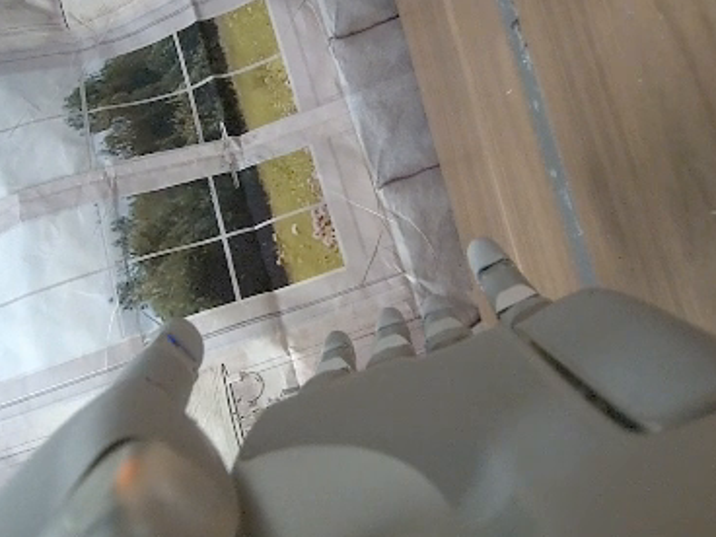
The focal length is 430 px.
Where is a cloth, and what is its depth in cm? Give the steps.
Position in the image: (372, 53)
Edges: (364, 32), (408, 174)
Size in the image = sqrt((408 - 364)^2 + (174 - 32)^2) = 149 px
Physical size: about 17.4 cm
Distance = focal length * physical size / size in the image = 430 * 17.4 / 149 = 50.2 cm
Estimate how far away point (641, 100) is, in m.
0.163
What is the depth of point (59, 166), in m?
0.507
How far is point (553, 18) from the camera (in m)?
0.207
